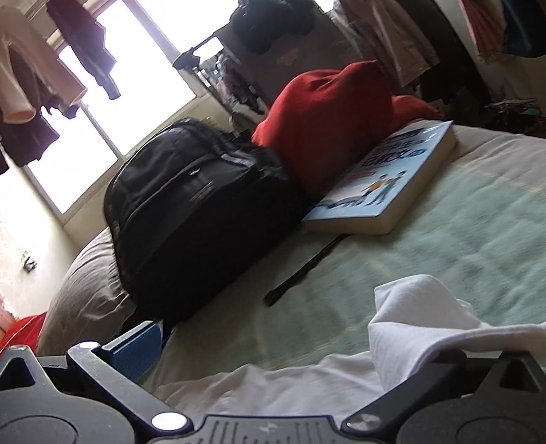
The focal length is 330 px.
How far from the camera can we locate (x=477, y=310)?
20.7 centimetres

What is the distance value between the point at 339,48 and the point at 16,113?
5.297ft

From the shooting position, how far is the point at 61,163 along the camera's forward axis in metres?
2.30

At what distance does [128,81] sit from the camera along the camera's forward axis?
2192mm

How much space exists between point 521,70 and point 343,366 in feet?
5.45

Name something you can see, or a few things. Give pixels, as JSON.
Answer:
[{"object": "white sleeve", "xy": [426, 322]}]

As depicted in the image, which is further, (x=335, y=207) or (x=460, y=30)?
(x=460, y=30)

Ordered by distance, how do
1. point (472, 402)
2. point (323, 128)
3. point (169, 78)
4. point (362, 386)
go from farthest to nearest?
1. point (169, 78)
2. point (323, 128)
3. point (362, 386)
4. point (472, 402)

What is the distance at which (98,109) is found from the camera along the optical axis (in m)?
2.22

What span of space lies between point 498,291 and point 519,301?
0.074ft

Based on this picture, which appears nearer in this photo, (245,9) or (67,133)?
(245,9)

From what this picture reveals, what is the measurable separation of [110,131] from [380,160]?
2336mm

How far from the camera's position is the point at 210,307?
52.0 centimetres

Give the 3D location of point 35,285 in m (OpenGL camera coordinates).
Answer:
(-1.626, -0.399, -1.797)

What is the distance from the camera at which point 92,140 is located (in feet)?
7.47

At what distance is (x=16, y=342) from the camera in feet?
3.05

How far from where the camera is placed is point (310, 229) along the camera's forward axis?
0.53 meters

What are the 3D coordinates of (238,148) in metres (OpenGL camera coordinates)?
(-0.061, 0.130, -0.574)
